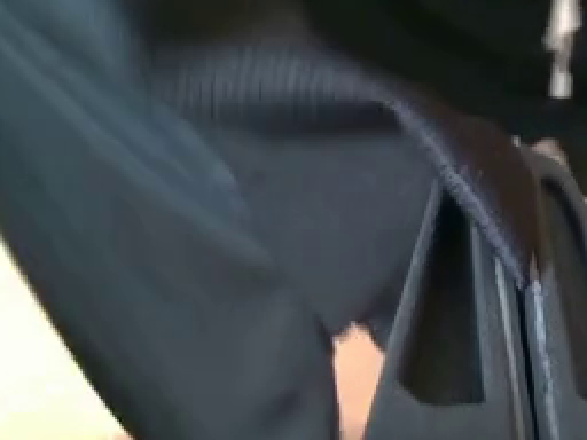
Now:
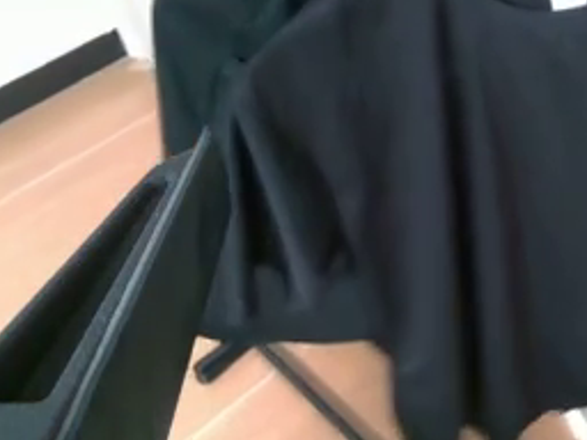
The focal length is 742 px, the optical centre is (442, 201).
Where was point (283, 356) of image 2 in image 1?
hidden
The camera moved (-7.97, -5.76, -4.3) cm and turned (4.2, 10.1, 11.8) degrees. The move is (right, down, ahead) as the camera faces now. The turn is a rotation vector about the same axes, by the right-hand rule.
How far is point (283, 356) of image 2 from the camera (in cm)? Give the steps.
In image 1: hidden, so can't triangulate
Estimated depth ≈ 140.5 cm
